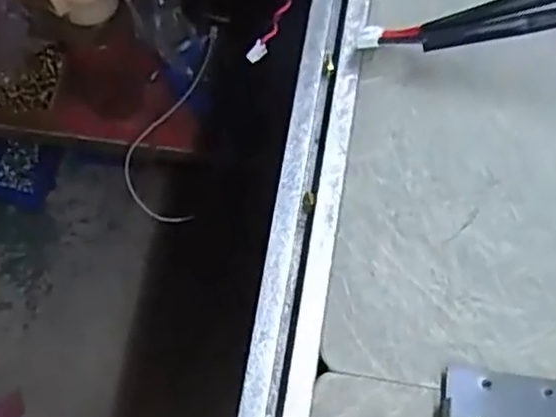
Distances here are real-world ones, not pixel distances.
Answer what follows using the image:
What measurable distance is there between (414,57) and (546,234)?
14.3 centimetres

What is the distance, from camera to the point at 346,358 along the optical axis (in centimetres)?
38.5

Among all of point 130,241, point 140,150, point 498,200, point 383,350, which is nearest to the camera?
point 383,350

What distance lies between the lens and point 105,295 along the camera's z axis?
3.619 ft

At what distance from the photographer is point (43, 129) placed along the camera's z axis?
3.212 feet

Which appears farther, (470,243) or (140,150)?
(140,150)

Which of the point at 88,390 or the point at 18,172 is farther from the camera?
the point at 18,172

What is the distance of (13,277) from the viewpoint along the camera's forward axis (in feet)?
3.808

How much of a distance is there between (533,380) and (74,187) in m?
1.009

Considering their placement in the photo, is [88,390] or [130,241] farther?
[130,241]

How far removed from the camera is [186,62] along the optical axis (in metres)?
0.986

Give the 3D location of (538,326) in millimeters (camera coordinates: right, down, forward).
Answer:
(156, 71, 400)

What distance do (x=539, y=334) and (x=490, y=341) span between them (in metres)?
0.030

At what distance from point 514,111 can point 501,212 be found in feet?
0.246

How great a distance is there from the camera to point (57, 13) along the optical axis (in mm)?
786

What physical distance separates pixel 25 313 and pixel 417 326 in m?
0.903

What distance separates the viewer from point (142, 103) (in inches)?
40.24

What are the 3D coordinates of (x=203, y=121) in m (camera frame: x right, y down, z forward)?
(-0.105, -0.120, 0.948)

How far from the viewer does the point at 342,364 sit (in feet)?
1.259

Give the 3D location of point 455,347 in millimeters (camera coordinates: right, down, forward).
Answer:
(105, 83, 393)

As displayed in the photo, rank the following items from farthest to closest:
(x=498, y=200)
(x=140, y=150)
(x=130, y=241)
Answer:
(x=130, y=241) → (x=140, y=150) → (x=498, y=200)

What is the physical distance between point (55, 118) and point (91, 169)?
257 mm

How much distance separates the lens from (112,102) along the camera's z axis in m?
1.011
